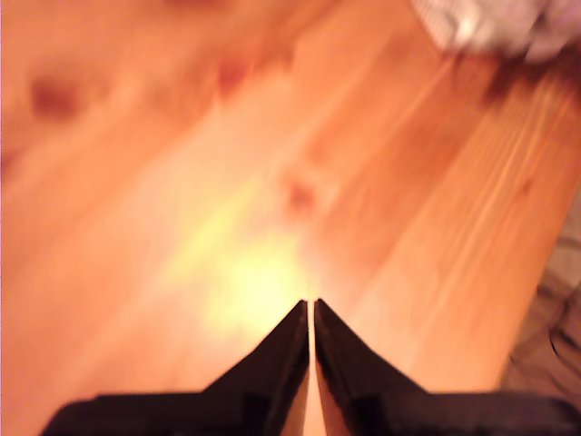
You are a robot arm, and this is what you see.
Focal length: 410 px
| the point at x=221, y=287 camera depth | 24.7 cm |
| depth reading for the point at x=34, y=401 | 19.9 cm |
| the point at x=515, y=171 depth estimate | 34.4 cm |
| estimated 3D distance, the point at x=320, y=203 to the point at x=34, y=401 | 19.8 cm |
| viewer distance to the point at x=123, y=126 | 29.4 cm |
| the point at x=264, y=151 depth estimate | 30.7 cm |
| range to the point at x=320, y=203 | 29.2 cm |
